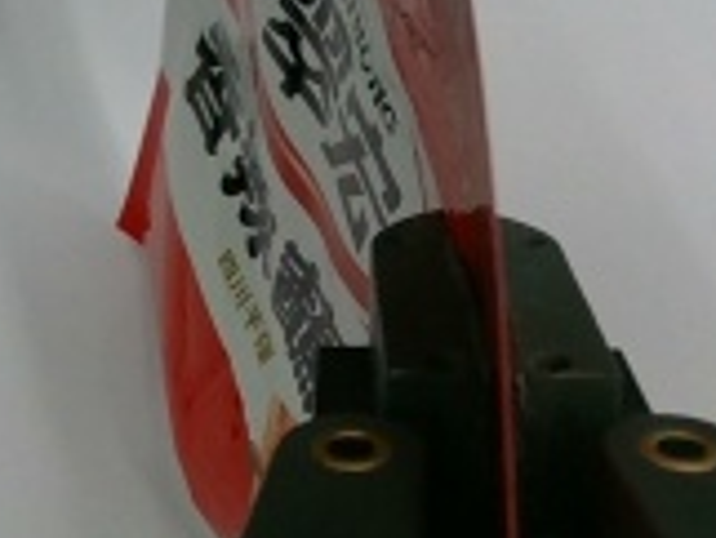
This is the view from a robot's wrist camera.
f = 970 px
The depth gap between the spot at 331,375 and the farther spot at 553,153 is 24.3 cm.
The depth gap between the spot at 15,522 and the farther spot at 535,20 is 10.6 cm.
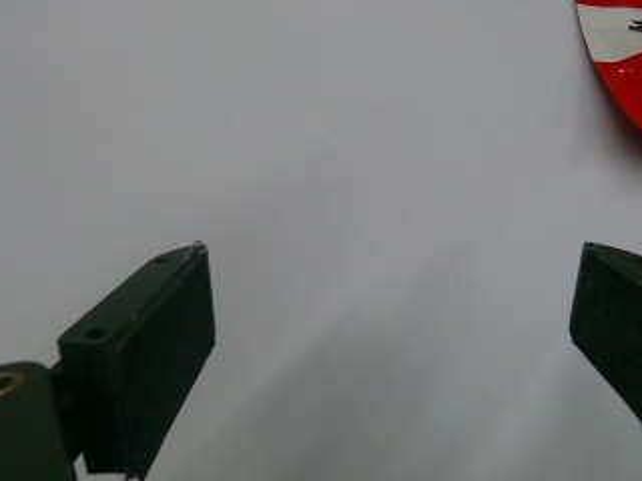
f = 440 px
The depth gap between the spot at 183,367 and the farther spot at 464,153 is 9.9 cm.
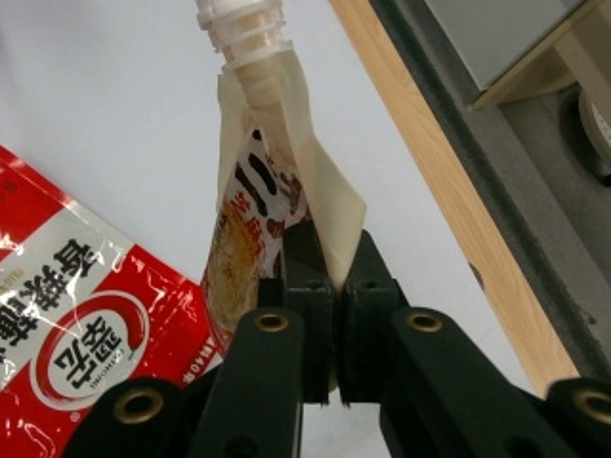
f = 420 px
The depth gap between the spot at 424,203 and the farther spot at 581,161 is 120.6 cm.
